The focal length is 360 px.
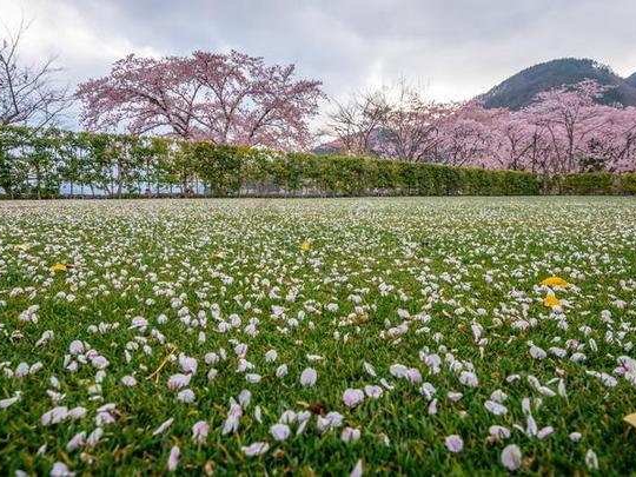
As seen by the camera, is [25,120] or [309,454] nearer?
[309,454]

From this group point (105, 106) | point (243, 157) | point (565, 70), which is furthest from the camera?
point (565, 70)

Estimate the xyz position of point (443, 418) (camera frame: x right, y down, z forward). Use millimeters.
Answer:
(394, 568, 1167)

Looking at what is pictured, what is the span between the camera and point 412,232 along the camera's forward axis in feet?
19.3

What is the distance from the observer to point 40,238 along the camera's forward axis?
15.0ft

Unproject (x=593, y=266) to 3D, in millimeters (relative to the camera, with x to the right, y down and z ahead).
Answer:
(2598, 267, 3562)

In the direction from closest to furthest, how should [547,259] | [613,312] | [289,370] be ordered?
[289,370], [613,312], [547,259]

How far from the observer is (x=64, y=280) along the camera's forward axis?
2.68 meters

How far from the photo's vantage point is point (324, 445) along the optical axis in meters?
1.03

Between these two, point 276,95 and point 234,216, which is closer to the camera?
point 234,216

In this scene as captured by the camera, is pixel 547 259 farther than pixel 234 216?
No

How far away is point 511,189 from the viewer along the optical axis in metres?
28.2

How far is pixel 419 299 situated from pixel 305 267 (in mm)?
1244

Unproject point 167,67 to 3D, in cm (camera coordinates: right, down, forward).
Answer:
(-942, -1069, 2247)

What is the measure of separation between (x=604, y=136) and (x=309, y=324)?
136ft

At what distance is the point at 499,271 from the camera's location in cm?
334

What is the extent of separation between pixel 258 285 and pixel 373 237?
292 centimetres

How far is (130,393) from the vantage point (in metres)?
1.24

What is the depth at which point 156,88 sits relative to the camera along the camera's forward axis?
23.1m

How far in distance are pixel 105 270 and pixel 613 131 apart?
40.8 meters

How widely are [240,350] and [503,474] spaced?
1.05 metres

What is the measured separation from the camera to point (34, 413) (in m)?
1.08

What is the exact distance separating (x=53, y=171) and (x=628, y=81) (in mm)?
63521
